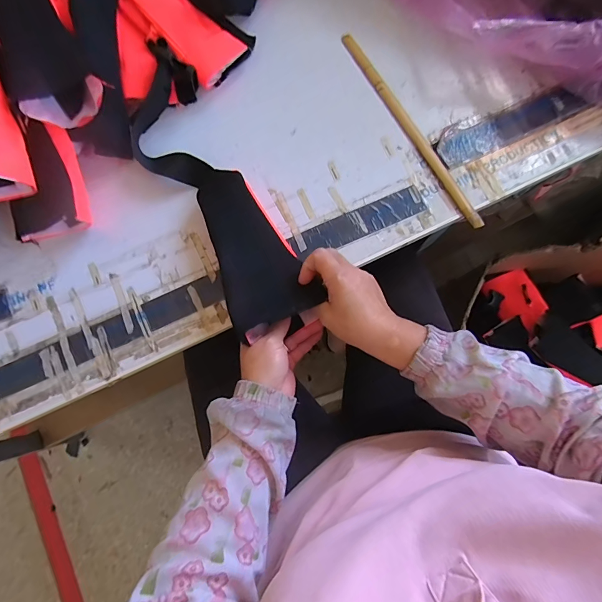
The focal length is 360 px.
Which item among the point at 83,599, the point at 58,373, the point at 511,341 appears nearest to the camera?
the point at 58,373

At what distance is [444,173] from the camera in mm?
487

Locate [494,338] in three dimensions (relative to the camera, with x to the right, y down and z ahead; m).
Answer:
(0.433, 0.083, 0.811)

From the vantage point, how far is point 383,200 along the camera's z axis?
485mm

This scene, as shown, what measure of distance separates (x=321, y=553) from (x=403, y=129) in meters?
0.501

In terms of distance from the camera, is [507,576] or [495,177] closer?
[507,576]

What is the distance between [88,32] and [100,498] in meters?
1.179

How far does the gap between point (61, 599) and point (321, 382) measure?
956mm

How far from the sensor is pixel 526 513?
0.743 ft

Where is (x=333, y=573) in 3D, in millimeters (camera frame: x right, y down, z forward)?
(21, 173, 230)

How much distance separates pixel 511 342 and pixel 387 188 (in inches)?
20.95

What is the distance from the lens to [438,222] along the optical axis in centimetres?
47.8

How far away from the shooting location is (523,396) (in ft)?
1.089

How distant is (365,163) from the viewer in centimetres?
49.6

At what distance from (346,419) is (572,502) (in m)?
0.354

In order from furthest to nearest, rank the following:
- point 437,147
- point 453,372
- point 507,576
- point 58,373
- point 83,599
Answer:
point 83,599 > point 437,147 > point 58,373 > point 453,372 > point 507,576

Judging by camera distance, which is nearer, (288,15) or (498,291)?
(288,15)

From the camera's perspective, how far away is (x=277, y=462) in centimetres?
36.1

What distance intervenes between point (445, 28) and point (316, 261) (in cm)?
39.7

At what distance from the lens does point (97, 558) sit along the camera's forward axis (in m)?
1.047

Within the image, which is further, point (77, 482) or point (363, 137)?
point (77, 482)

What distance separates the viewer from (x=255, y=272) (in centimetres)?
42.8

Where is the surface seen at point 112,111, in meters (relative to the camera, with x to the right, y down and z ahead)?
(-0.240, -0.242, 0.462)
